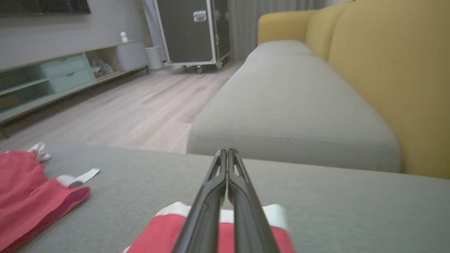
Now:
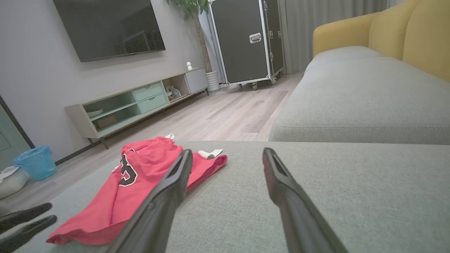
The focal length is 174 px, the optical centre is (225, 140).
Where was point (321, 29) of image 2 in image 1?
[266, 18]
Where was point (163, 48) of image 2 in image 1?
[88, 12]
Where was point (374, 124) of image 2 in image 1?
[281, 135]
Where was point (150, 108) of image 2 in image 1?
[69, 87]
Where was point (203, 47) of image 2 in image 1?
[141, 17]
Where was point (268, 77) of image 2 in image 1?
[213, 62]
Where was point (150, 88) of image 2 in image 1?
[68, 61]
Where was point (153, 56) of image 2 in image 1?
[74, 20]
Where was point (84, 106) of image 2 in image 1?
out of view
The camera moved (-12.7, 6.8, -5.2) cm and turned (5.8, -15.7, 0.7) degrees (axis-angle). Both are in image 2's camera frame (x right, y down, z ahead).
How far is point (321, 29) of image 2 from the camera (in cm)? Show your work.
Match in image 1: (266, 18)
Lens distortion: small
With the camera's turn undone = (266, 18) rotated by (-5.8, 15.7, -0.7) degrees = (315, 31)
Shift in x = 315 − 321 = -6 px, too small to triangulate
Depth ≈ 213.4 cm
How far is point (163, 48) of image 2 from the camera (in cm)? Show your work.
Match in image 1: (88, 12)
Lens distortion: too large to triangulate
Depth ≈ 254.7 cm
